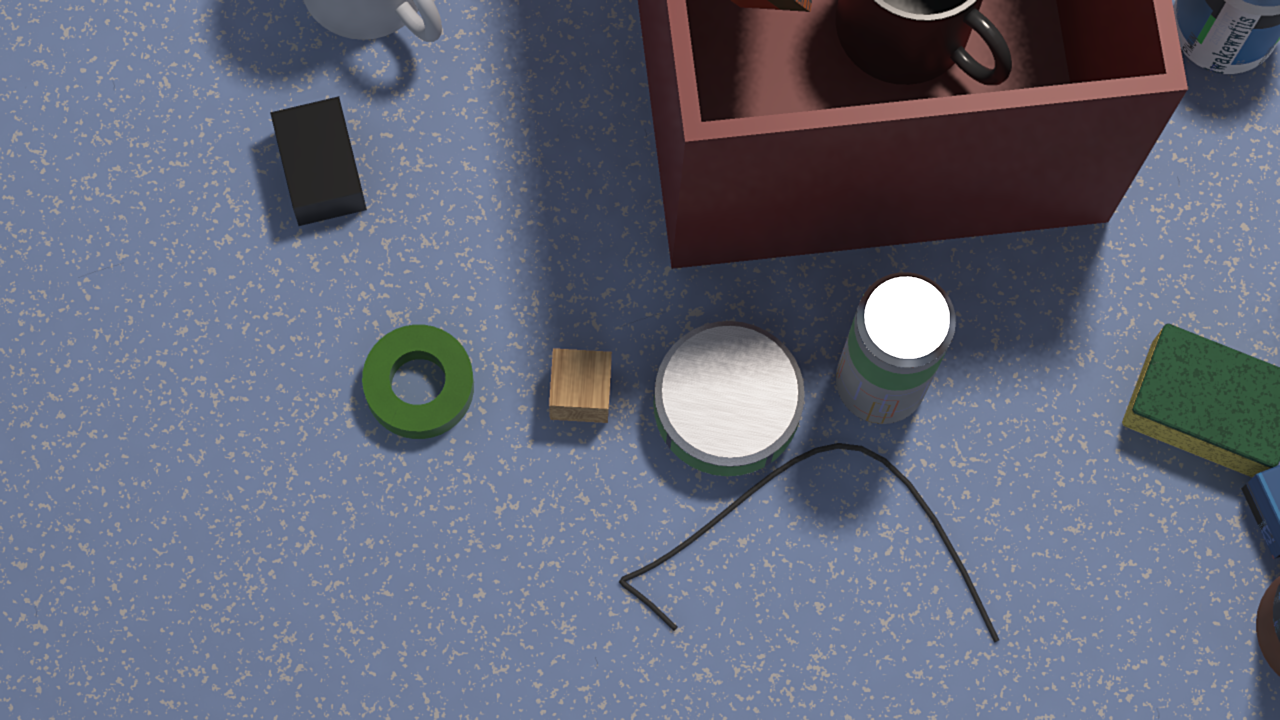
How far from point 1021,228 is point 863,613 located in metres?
0.248

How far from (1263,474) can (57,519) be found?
682 millimetres

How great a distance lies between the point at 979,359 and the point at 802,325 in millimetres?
105

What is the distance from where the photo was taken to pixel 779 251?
1.600 meters

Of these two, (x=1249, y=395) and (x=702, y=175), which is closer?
(x=702, y=175)

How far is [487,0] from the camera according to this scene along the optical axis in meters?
1.650

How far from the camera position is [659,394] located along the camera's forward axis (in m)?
1.554

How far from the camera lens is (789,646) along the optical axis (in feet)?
5.089

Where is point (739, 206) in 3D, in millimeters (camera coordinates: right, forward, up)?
(55, 1509, 84)

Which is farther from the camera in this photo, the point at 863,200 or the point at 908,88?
the point at 908,88

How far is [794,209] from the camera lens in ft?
5.007

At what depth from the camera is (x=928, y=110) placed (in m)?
1.403

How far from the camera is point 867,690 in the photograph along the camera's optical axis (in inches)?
60.85

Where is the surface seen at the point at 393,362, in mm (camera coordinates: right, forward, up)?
(-141, 1570, -1)

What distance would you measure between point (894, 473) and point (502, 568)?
0.758 ft

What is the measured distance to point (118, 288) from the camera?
159.8cm

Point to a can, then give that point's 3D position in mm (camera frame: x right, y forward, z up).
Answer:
(728, 398), at (50, 1552, -22)
